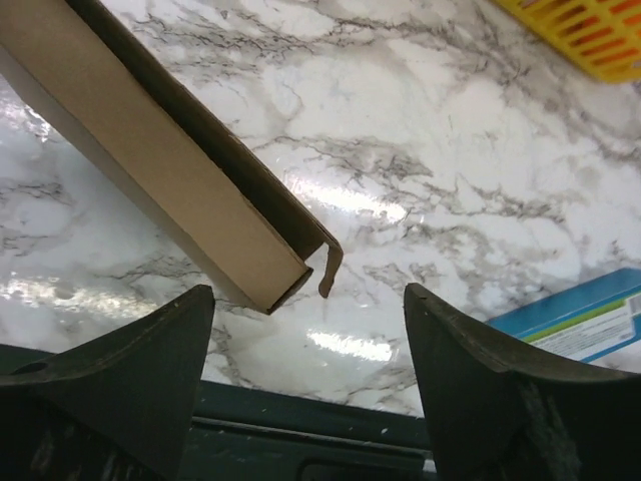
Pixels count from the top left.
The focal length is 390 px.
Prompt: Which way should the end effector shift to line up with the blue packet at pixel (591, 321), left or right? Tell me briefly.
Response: To center on the blue packet at pixel (591, 321), the arm must translate right.

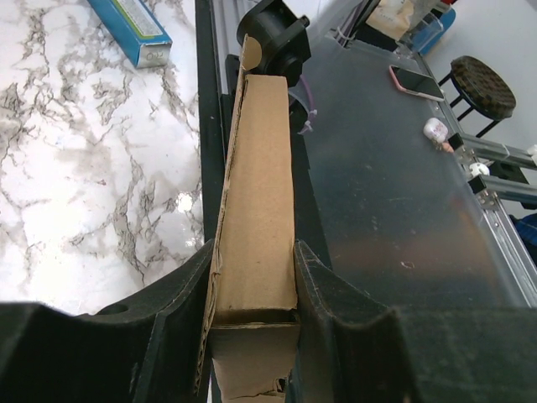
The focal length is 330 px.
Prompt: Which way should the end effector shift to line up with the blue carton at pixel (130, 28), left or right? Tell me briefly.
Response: To center on the blue carton at pixel (130, 28), the arm must translate left.

